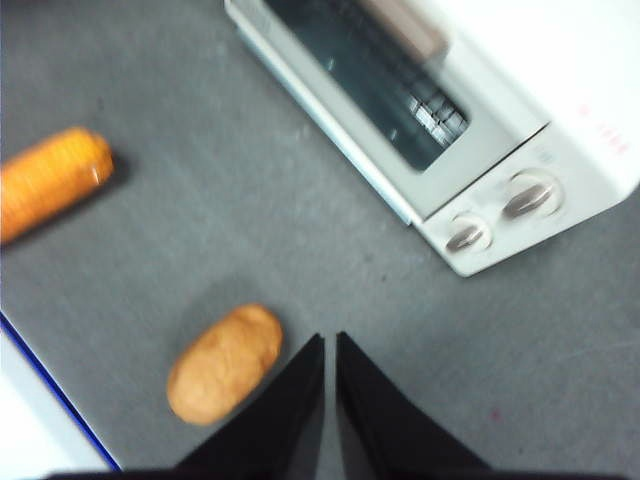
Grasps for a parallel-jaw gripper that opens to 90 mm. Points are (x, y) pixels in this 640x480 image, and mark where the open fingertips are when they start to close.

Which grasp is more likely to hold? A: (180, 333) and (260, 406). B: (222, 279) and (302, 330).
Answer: A

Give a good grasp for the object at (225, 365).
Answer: [[193, 325], [260, 401]]

